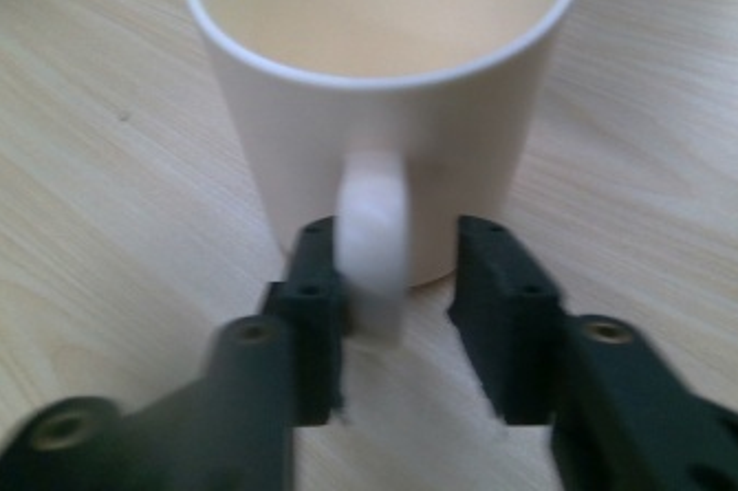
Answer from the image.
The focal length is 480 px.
**Question:** Could you estimate how far the handle is from the camera? [cm] Roughly is fine. Number only.
**Answer:** 8

**Question:** Say the depth of the mug. [cm] Roughly is fine. Number only.
**Answer:** 8

**Question:** What's the real length of the handle, longest dimension? [cm] Roughly is fine. Number only.
**Answer:** 4

